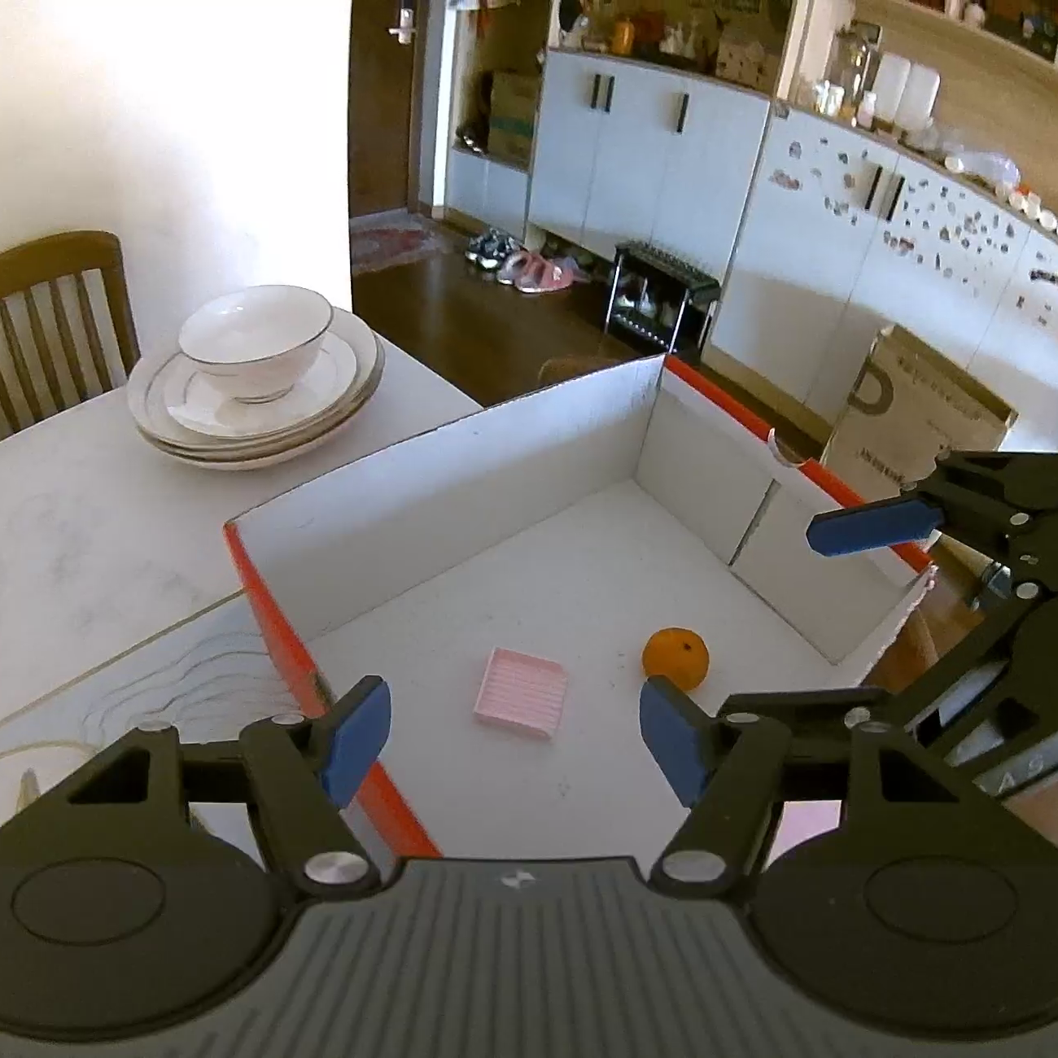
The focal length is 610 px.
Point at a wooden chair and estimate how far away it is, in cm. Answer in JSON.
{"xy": [19, 326], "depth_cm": 75.9}
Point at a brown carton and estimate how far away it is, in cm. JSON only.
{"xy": [922, 424], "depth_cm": 131.3}
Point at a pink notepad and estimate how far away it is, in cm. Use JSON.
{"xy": [523, 705], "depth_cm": 30.8}
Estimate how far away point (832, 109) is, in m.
1.279
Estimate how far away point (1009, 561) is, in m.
0.138
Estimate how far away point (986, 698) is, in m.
0.111
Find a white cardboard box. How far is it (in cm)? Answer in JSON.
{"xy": [442, 481], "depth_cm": 31.4}
